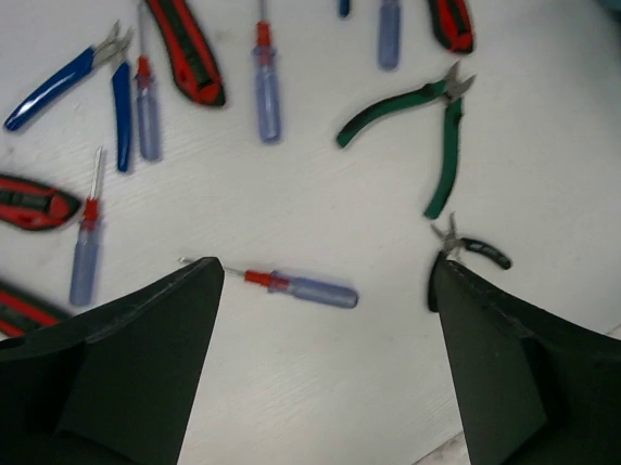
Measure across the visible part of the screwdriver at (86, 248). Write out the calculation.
Physical size ≈ 12.6 cm
Edges: (80, 306), (98, 150)
Apparent size = √((98 - 80)² + (306 - 150)²) = 157 px
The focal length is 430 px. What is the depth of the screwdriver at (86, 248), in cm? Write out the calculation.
Distance = focal length × physical size / apparent size = 430 × 12.6 / 157 = 34.5 cm
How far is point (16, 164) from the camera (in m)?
0.328
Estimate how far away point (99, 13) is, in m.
0.343
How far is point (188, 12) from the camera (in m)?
0.346
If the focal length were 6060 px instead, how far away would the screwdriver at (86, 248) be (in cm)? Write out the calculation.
Distance = focal length × physical size / apparent size = 6060 × 12.6 / 157 = 486.3 cm
